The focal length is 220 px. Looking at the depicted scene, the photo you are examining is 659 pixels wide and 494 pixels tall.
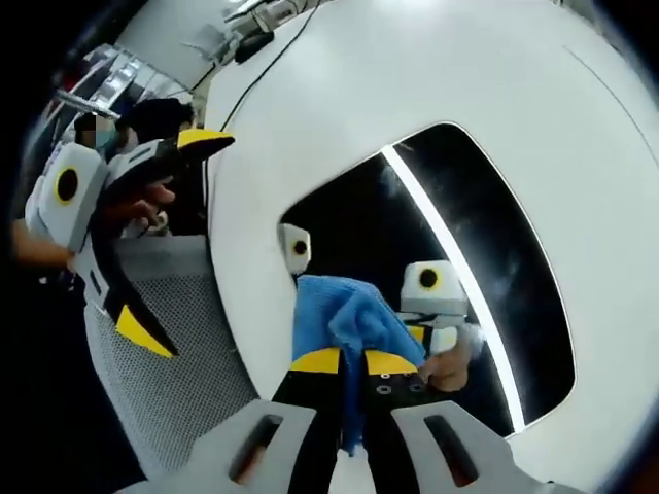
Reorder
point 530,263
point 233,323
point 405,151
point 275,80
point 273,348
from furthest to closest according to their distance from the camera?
point 275,80
point 233,323
point 273,348
point 405,151
point 530,263

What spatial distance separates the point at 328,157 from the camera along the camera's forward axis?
16.9 cm

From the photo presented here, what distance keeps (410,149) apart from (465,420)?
0.159 m

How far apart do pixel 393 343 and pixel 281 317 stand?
0.096 meters

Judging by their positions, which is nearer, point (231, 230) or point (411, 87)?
point (411, 87)

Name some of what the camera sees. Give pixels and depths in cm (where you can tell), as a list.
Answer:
- worktop (577, 124)
- mirror (463, 238)
- blue cloth (334, 314): 12.0 cm

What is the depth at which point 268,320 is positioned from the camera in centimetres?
17.2

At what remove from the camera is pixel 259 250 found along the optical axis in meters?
0.184

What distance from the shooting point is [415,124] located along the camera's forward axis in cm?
14.4

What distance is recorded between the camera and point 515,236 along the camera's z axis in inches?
4.17

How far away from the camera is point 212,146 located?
14.2 centimetres

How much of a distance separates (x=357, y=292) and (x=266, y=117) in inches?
9.01

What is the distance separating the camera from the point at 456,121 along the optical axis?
13.2cm

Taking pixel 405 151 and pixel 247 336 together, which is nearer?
pixel 405 151

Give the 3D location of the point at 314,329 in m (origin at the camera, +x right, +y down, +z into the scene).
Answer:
(-0.017, 0.046, 0.123)

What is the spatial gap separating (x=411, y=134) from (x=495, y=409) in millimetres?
212

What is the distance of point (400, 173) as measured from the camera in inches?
5.54

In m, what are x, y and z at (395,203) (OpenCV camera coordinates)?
(0.035, -0.033, 0.139)
